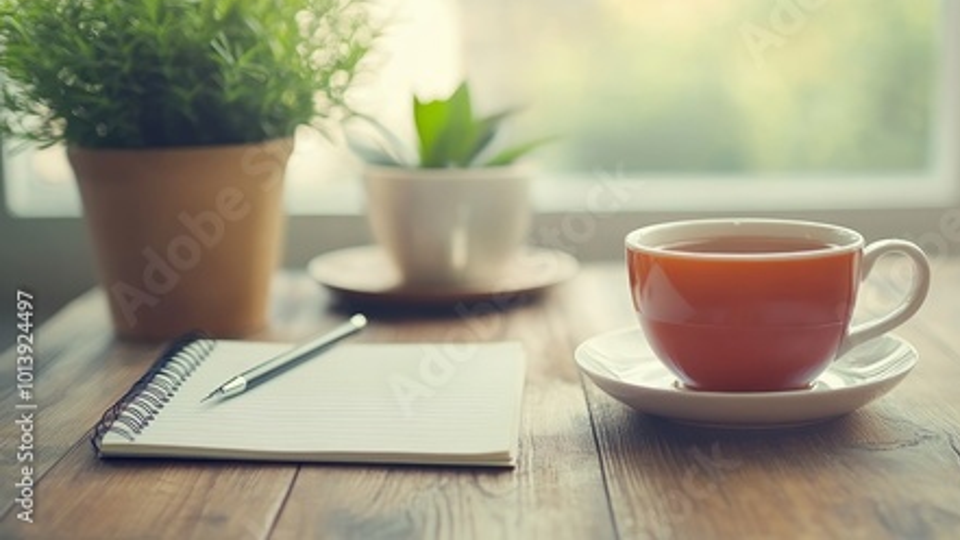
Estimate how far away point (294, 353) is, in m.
0.914
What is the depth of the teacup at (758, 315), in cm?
80.1
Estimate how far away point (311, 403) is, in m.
0.833
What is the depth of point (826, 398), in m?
0.792
